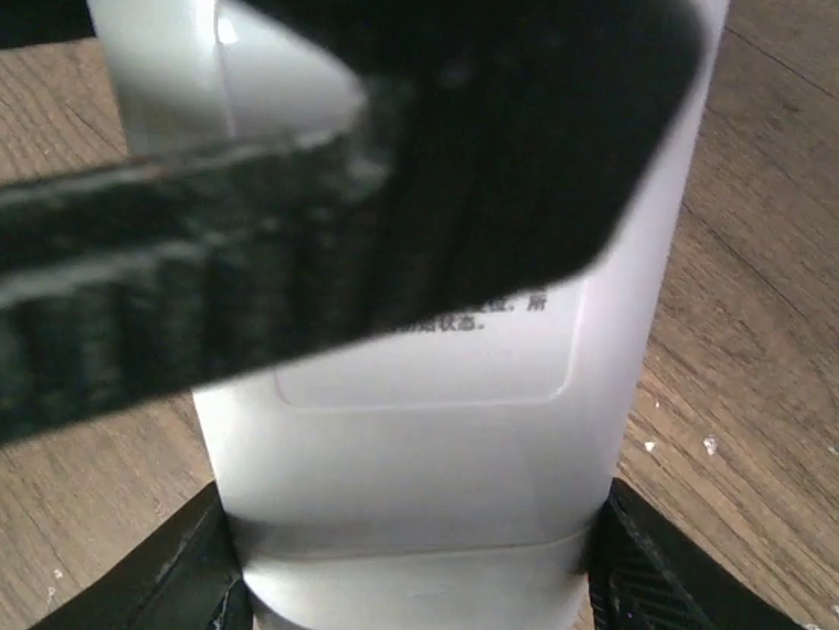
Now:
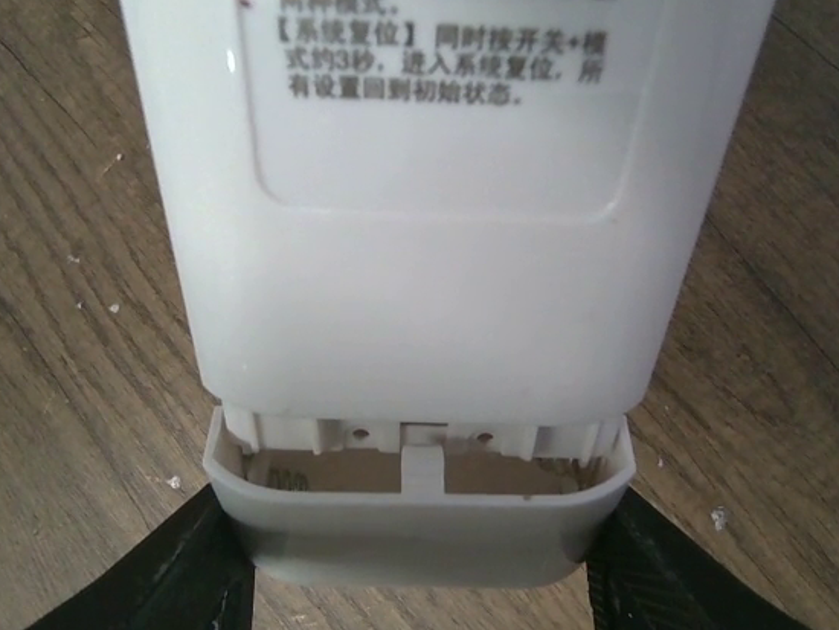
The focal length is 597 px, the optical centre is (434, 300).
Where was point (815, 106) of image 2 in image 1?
[759, 92]
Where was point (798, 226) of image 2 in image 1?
[754, 196]
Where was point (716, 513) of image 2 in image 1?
[707, 440]
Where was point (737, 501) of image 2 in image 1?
[724, 429]
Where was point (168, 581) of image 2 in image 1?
on the gripper
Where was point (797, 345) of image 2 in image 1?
[762, 295]
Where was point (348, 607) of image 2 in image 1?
hidden
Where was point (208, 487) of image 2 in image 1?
on the gripper
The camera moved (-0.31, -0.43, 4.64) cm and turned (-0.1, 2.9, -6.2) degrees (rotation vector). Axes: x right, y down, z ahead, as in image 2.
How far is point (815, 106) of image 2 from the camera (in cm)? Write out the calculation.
In image 1: (759, 92)
Lens distortion: small
Without the rotation = (759, 92) rotated by (0.1, -2.9, 6.2) degrees = (741, 130)
Disparity in x = 741 − 815 = -74 px
Pixels from centre = 741 − 434 = 307 px
Depth = (focal length × move right − pixels from centre × move ahead) / disparity = (597 × (-0.31) − 307 × 4.64) / (-74) = (-185.07 − 1424.48) / (-74) = -1609.55 / (-74) = 21.8 cm
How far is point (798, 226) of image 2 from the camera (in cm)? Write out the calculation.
In image 1: (754, 196)
Lens distortion: small
Without the rotation = (754, 196) rotated by (0.1, -2.9, 6.2) degrees = (725, 230)
Disparity in x = 725 − 798 = -73 px
Pixels from centre = 725 − 434 = 291 px
Depth = (focal length × move right − pixels from centre × move ahead) / disparity = (597 × (-0.31) − 291 × 4.64) / (-73) = (-185.07 − 1350.24) / (-73) = -1535.31 / (-73) = 21.0 cm
